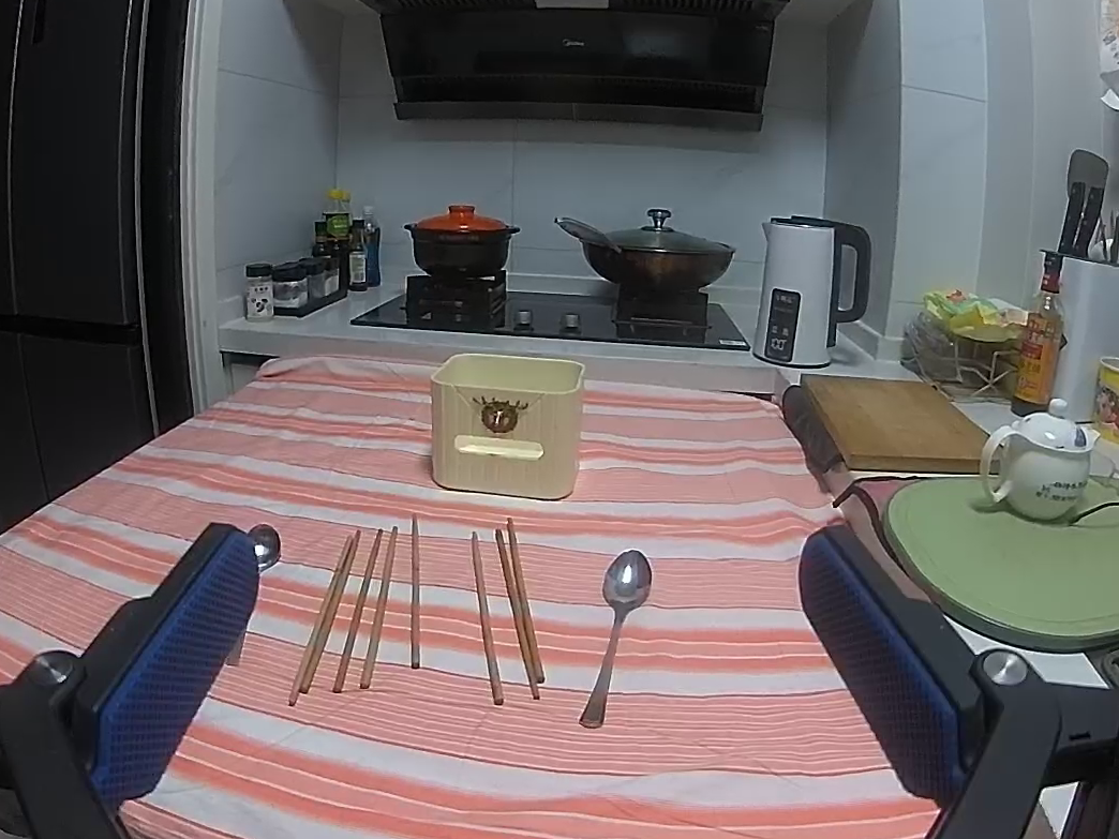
Width of the cream utensil holder seen at column 504, row 415 greater than 360 millimeters? (Y/N)
N
Given the cream utensil holder seen at column 504, row 415 and the white teapot, return the one farther from the camera.
the cream utensil holder
